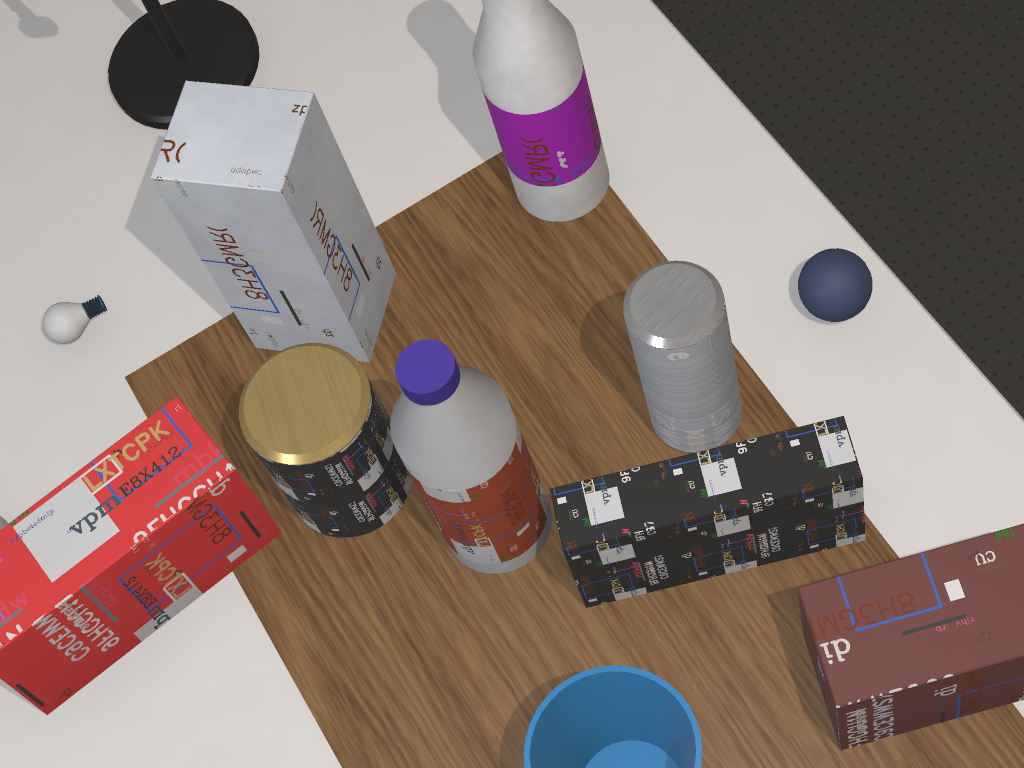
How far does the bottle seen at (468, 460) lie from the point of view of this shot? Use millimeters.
964 mm
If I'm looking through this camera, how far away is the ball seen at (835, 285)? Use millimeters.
1088 mm
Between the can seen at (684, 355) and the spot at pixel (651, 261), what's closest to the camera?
the can seen at (684, 355)
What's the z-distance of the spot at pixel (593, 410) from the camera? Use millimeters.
1123 mm
